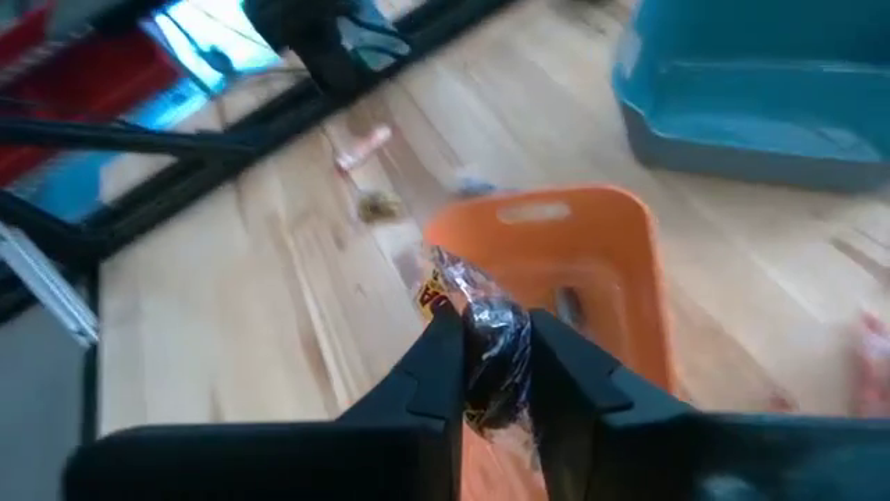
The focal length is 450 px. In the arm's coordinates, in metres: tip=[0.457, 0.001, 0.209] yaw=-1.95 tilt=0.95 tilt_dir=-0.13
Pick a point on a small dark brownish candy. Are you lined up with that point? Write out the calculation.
Small dark brownish candy: pixel (483, 331)
Spot straight below the gripper: (497, 328)
Offset right in the image ≈ 0.001 m
Offset up in the image ≈ -0.007 m
Image right, in the arm's axes = (cos(yaw), sin(yaw)) = (cos(-1.95), sin(-1.95)) = (-0.370, -0.929)
Image up, in the arm's axes = (-sin(yaw), cos(yaw)) = (0.929, -0.370)
Move = offset right × image right + offset up × image up = 0.001 × (-0.370, -0.929) + (-0.007) × (0.929, -0.370) = (-0.007, 0.002) m
Goal = tip + move = (0.457, 0.001) + (-0.007, 0.002) = (0.450, 0.003) m
Distance to move = √((-0.007)² + 0.002²) = 0.007 m
Lined up (within 0.02 m)? 0.007 < 0.02, so yes
